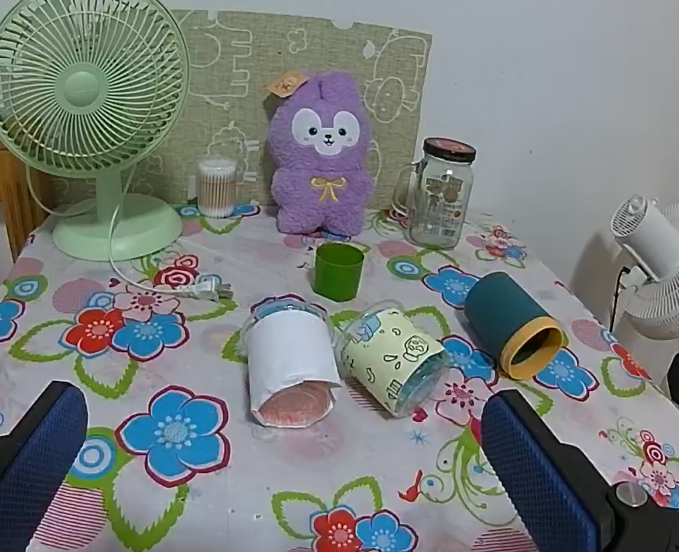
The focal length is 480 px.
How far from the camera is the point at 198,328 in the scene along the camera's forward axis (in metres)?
0.442

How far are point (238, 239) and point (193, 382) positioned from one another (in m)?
0.268

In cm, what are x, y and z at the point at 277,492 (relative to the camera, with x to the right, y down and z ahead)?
(-3.9, 14.9, 30.2)

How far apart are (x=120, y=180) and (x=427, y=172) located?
402mm

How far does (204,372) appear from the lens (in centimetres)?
39.2

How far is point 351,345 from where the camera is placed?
38.0cm

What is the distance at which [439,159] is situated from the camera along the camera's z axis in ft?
1.981

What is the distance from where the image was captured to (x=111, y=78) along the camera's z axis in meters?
0.386

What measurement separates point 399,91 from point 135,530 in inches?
25.73

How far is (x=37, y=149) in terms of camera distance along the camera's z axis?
40.3 cm

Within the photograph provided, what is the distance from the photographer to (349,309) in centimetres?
50.6

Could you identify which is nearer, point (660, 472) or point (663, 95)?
point (660, 472)

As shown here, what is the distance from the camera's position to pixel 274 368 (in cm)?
33.1

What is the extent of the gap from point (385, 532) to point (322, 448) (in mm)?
84

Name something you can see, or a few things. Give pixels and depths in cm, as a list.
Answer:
- white floor fan (671, 259): 74.2 cm
- lid (449, 150): 59.2 cm
- purple plush rabbit (320, 154): 60.3 cm
- small green cup (338, 271): 49.9 cm
- green desk fan (90, 111): 39.2 cm
- cotton swab jar (217, 186): 63.8 cm

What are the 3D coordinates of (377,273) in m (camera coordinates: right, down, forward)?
(0.047, -0.003, 0.579)

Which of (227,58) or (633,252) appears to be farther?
(633,252)

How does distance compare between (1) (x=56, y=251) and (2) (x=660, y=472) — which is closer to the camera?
(2) (x=660, y=472)
